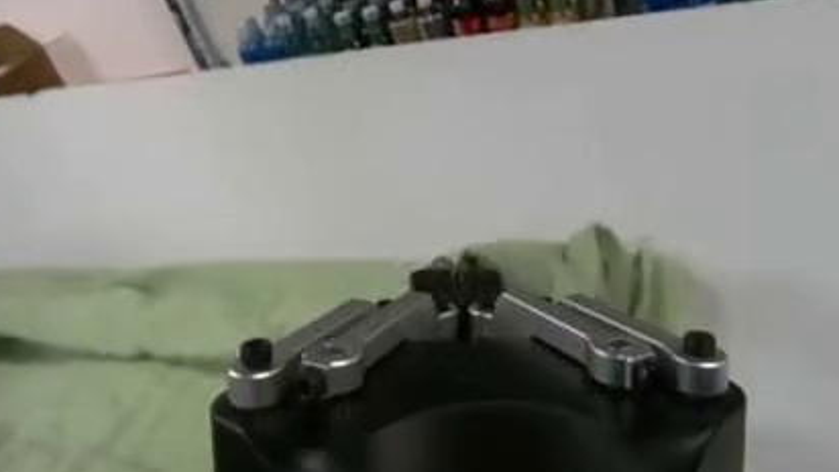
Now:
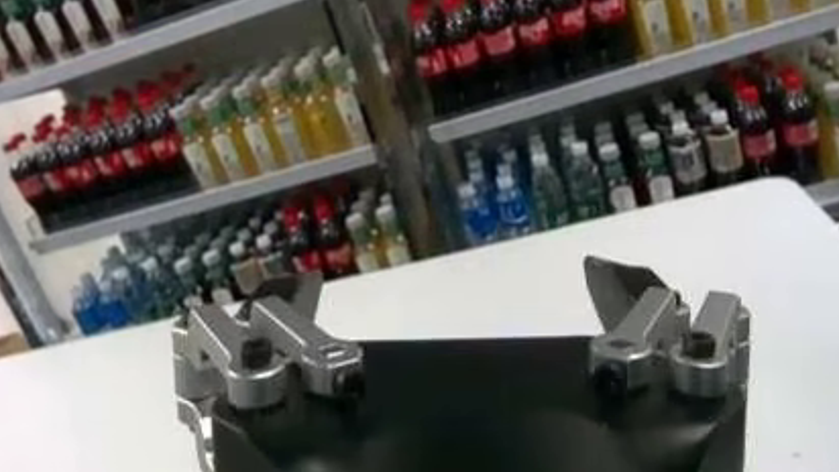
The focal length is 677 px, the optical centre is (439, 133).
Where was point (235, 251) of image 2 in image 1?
[394, 8]
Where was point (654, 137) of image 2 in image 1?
out of view
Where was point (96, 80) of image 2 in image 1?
out of view
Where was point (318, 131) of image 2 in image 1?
out of view
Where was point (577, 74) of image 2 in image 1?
out of view
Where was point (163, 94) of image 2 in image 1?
out of view
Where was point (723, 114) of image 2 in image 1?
out of view
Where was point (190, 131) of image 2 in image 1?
out of view
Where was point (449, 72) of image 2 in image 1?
out of view
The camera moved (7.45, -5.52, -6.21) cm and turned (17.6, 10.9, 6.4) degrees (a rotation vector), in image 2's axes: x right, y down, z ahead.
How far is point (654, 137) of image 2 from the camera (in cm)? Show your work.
In image 1: out of view, so can't triangulate
Depth by eye ≈ 133.2 cm
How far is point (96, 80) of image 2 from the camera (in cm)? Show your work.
In image 1: out of view, so can't triangulate
Depth by eye ≈ 173.9 cm
